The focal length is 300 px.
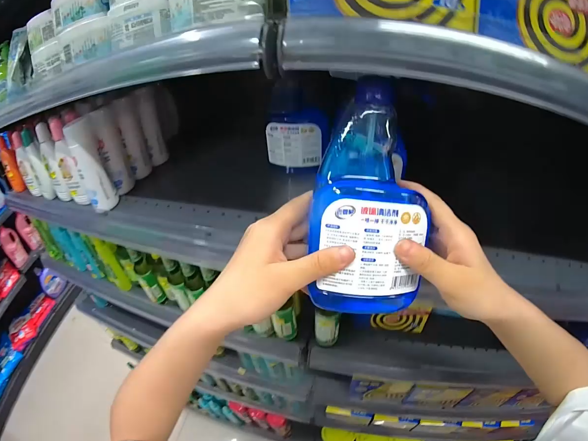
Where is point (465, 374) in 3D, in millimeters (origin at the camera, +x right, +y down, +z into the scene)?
(316, 285, 437)

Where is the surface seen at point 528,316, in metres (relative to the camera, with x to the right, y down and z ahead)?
(0.199, 0.080, 0.189)

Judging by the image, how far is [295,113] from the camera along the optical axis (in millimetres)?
439

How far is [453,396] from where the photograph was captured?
49.5 centimetres

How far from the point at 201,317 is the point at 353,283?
116 mm

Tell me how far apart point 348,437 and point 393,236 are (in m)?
1.064

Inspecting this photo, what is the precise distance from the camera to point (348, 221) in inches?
8.33

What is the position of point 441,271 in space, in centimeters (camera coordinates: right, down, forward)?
(10.6, 3.6, 19.7)

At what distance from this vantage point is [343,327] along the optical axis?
50.8 cm

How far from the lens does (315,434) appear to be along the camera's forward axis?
0.955 m

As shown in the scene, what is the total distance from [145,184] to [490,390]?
79.5 centimetres

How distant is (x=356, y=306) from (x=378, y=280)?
0.104 feet

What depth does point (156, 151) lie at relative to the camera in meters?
0.516

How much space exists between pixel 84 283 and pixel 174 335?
867 mm

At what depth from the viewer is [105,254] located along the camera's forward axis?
54.0cm

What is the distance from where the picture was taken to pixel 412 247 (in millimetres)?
205

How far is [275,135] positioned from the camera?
0.436 metres
